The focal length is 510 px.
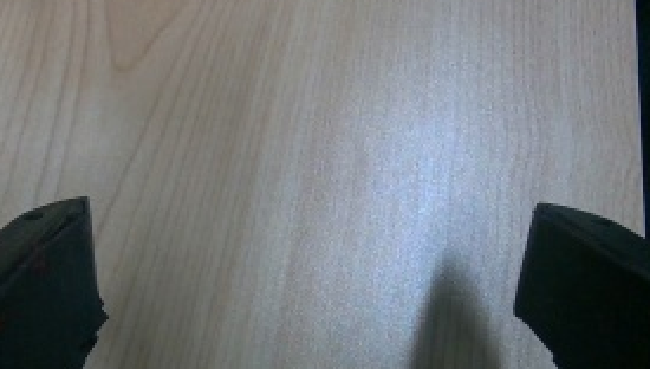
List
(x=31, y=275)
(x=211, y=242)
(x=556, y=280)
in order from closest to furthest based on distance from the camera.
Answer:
(x=31, y=275) < (x=556, y=280) < (x=211, y=242)

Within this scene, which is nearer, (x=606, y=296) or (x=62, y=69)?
(x=606, y=296)

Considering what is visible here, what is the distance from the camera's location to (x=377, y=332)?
0.355 feet

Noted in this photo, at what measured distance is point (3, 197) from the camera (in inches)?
4.10

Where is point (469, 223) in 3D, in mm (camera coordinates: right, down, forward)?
(32, 9, 121)

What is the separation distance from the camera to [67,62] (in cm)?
11.8

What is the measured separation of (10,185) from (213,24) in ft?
0.20

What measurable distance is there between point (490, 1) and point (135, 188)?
4.09 inches

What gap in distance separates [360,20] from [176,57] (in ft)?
0.16

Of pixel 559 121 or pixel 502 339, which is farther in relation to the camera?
pixel 559 121

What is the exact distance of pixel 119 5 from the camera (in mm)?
126

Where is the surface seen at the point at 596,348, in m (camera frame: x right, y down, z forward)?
(0.039, 0.024, 0.079)

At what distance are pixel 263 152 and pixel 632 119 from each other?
0.303 feet

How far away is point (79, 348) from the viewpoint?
79 mm

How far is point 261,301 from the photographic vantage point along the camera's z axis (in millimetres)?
106

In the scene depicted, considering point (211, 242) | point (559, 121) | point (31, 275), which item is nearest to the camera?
point (31, 275)

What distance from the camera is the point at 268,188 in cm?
11.5

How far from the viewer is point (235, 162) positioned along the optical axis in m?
0.12

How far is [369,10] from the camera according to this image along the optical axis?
137 millimetres

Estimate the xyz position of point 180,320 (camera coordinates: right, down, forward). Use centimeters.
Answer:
(-3.0, 2.8, 10.2)

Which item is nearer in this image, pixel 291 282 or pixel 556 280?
pixel 556 280
